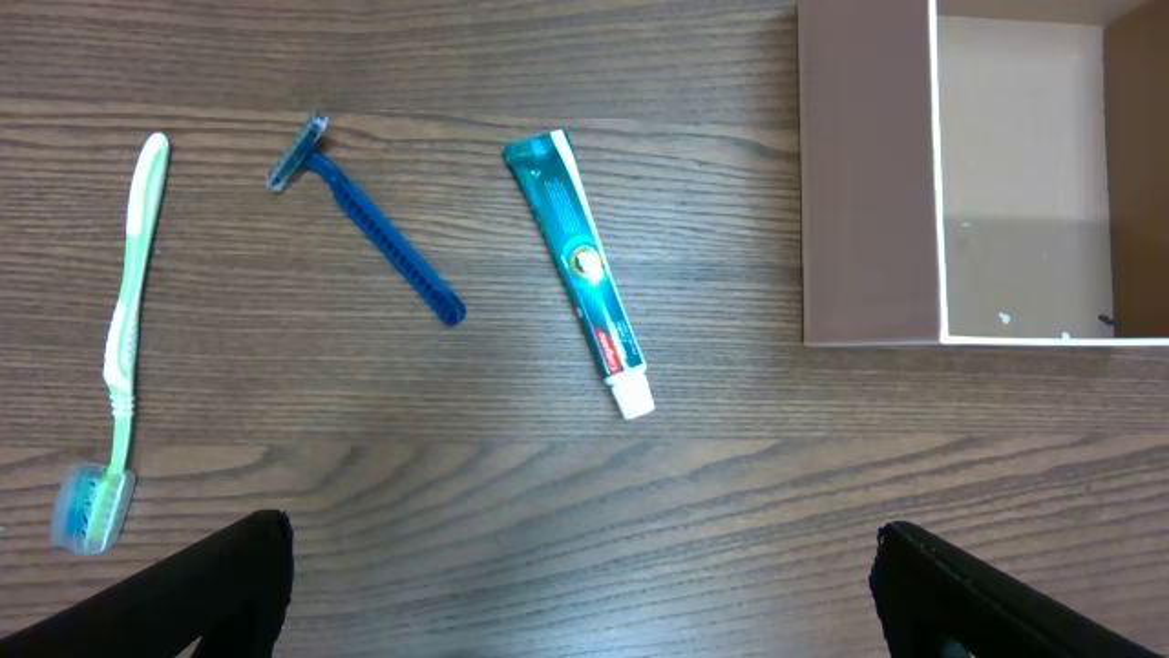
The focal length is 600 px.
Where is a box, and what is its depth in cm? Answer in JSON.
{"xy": [983, 103], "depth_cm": 32.7}
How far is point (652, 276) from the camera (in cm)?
30.1
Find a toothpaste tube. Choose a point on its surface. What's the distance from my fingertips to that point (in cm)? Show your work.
Where the fingertips would meet: at (580, 541), depth ~ 9.5 cm
Toothpaste tube: at (541, 161), depth ~ 28.9 cm
Ahead = object depth - fingertip depth = 28.9 - 9.5 = 19.4 cm
Right of the fingertips ~ -2.1 cm
Down from the fingertips ~ -11.6 cm
Distance = sqrt(ahead**2 + right**2 + down**2) = sqrt(19.4**2 + (-2.1)**2 + (-11.6)**2) = 22.7 cm
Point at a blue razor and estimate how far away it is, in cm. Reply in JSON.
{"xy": [302, 156], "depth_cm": 27.3}
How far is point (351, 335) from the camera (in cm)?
28.3
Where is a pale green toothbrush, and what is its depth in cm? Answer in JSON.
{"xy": [95, 494], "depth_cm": 25.9}
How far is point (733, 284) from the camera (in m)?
0.306
